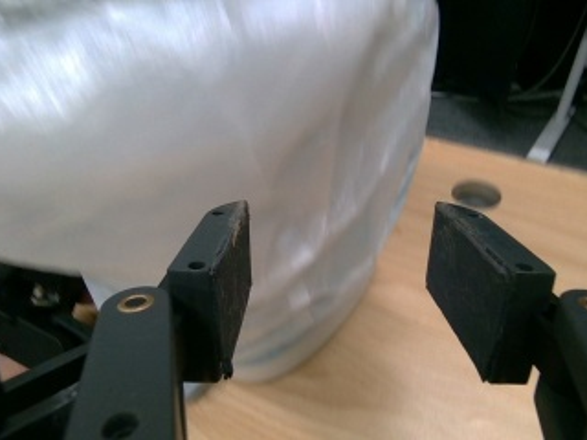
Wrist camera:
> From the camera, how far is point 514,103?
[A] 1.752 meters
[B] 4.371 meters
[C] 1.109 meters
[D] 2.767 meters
A
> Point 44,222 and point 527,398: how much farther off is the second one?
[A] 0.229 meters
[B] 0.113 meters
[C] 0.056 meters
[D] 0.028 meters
B
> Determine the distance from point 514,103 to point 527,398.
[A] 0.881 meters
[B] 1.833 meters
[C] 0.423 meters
B
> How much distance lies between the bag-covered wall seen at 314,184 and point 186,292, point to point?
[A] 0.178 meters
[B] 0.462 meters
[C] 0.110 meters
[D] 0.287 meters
C
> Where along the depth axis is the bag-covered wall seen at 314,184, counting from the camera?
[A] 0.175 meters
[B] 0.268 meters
A
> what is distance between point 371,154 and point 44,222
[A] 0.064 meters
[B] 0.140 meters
B
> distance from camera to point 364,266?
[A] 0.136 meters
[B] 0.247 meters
B
